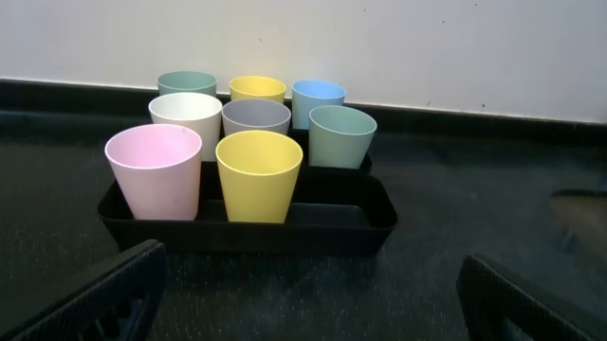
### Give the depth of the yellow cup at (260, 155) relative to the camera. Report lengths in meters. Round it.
around 0.30 meters

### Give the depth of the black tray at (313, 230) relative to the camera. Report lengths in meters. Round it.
around 0.27 meters

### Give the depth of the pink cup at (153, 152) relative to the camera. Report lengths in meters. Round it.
around 0.30 meters

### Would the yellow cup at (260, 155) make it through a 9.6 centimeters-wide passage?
yes

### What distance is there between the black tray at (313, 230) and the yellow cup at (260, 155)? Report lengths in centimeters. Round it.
around 9 centimeters

